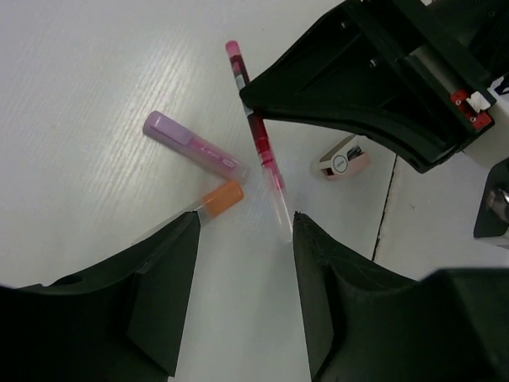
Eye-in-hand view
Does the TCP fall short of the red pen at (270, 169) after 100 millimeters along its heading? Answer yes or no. no
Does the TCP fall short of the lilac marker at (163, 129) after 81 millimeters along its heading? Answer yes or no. yes
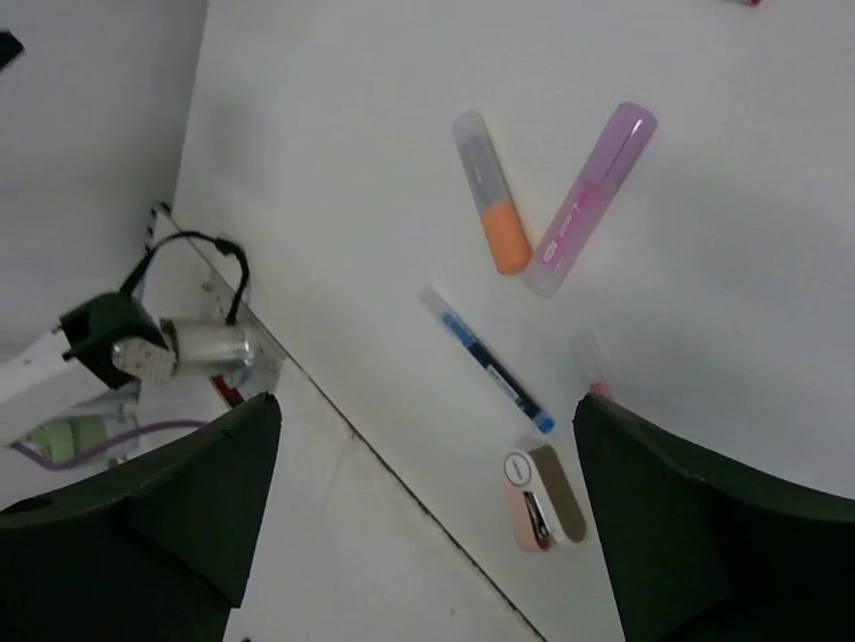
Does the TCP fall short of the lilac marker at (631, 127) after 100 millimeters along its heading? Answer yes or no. yes
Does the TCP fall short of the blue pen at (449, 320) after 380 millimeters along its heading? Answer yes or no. no
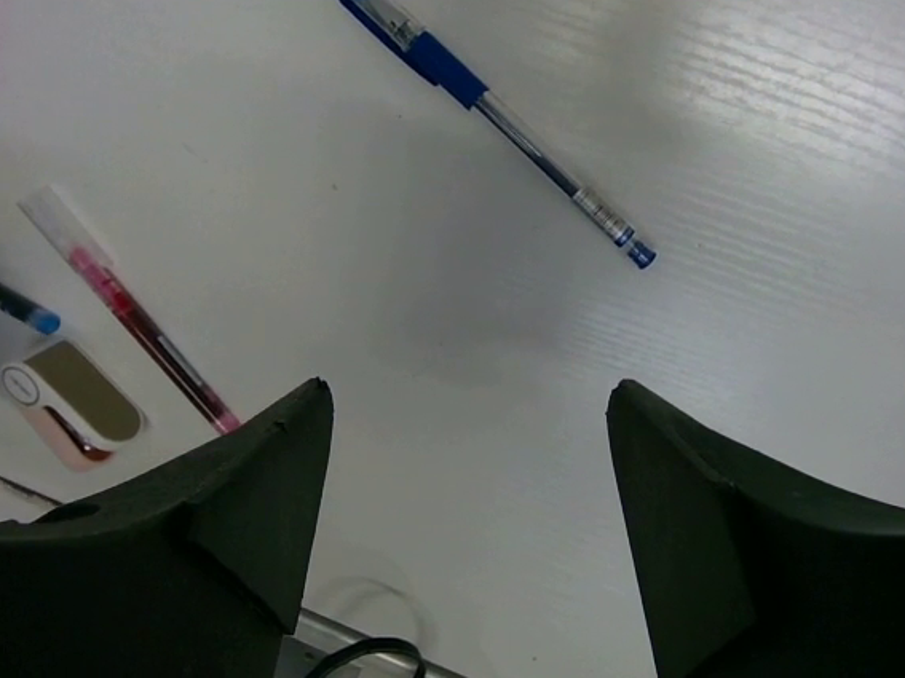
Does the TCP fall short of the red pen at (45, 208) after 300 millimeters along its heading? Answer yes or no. no
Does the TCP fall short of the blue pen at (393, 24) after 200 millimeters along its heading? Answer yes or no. no
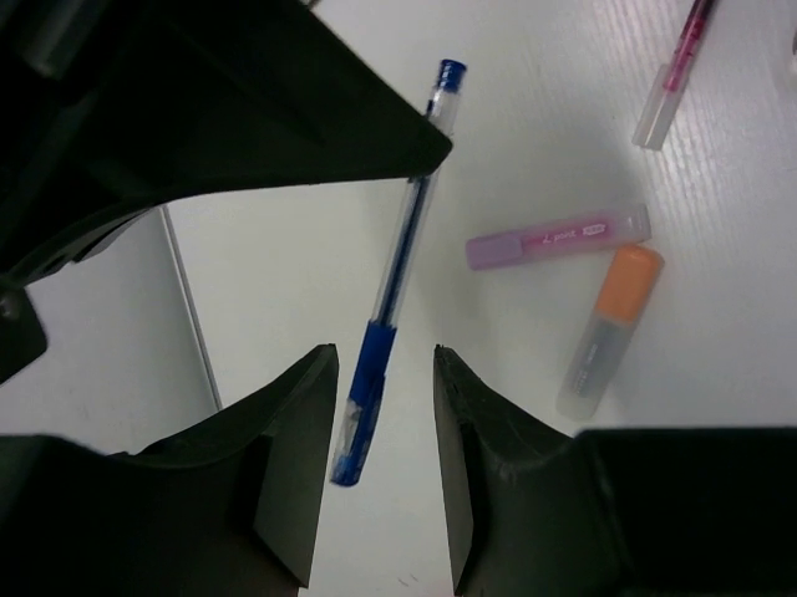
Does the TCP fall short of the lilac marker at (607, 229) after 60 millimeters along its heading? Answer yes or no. yes
